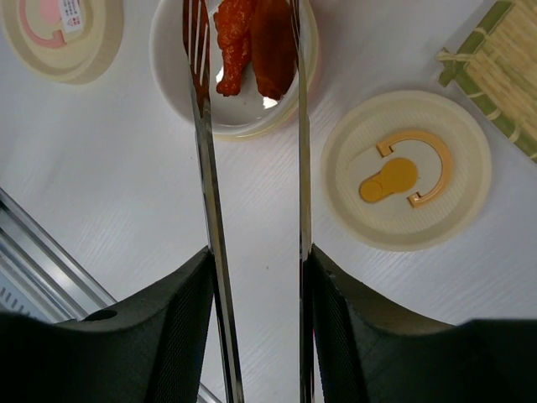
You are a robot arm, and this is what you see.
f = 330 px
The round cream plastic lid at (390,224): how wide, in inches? I'd say 4 inches.
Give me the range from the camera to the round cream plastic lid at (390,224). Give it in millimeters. Roughly 244 millimeters from the viewpoint.
